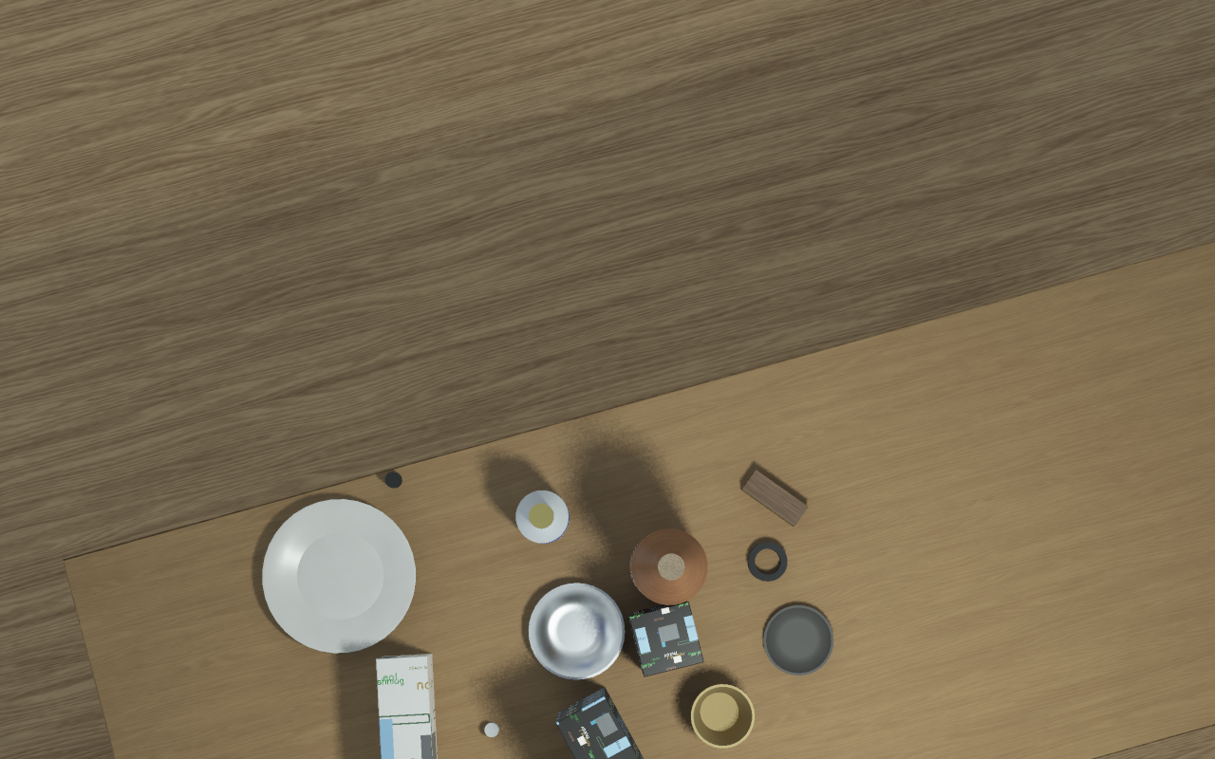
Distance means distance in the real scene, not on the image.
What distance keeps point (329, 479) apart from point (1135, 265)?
147.5 centimetres

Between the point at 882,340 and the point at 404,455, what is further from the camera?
the point at 404,455

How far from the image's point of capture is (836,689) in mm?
3196

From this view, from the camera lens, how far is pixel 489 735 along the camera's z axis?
3.17m

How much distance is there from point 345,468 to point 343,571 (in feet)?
3.18

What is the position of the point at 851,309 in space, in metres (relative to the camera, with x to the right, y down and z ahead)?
(0.395, -0.113, 4.180)

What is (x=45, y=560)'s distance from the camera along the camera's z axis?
415.1 cm

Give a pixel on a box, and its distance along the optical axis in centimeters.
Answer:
[665,638], 299.5 centimeters

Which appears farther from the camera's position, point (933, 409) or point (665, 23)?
point (665, 23)

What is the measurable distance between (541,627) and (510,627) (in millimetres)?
40

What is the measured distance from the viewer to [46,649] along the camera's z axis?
414.0cm

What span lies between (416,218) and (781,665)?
1.29 metres

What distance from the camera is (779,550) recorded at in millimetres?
3189

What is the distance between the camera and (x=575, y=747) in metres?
2.97

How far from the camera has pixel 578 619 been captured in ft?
10.49

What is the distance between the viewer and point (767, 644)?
3186 millimetres

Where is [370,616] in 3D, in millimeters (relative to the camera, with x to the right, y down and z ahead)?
(-293, 293, 3195)
